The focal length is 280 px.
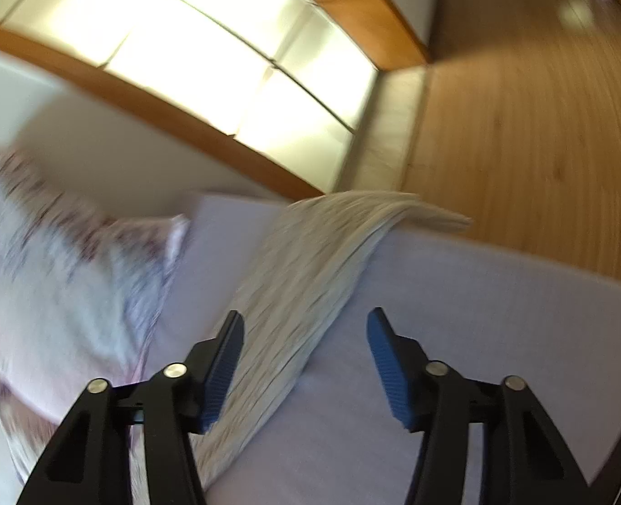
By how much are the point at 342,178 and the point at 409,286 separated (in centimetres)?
113.8

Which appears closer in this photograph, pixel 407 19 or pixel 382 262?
pixel 382 262

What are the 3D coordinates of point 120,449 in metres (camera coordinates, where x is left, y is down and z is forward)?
(0.052, 0.055, 0.050)

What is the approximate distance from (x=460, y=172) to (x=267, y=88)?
756 mm

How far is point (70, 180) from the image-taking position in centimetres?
33.4

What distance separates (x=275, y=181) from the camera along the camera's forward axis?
625mm

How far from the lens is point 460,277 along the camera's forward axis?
11.4 centimetres

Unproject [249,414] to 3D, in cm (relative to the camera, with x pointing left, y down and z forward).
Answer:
(3.9, 10.6, 15.9)

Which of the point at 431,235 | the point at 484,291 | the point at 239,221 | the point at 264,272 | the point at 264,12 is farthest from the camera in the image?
the point at 264,12

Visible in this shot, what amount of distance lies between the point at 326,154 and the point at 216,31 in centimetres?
67.5

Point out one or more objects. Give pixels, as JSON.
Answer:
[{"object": "wooden floor", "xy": [533, 131]}, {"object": "wood-framed window", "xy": [224, 54]}]

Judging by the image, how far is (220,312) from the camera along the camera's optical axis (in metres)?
0.23

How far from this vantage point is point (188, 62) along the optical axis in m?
0.68

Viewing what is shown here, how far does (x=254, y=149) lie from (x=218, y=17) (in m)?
0.63

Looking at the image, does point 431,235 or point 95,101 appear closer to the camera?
point 431,235

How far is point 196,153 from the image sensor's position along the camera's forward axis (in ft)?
1.61

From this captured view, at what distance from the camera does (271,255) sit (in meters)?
0.20

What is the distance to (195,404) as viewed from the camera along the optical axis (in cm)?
6.6
